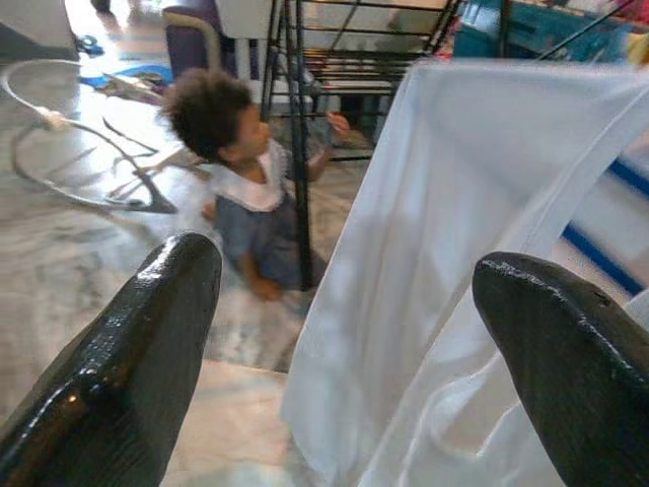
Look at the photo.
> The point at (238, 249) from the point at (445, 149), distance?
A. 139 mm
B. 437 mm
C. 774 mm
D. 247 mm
C
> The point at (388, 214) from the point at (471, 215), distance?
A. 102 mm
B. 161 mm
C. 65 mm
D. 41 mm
A
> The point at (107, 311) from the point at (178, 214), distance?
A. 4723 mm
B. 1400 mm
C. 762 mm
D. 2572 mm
B
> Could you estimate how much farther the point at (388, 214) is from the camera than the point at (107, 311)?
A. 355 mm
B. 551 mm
A
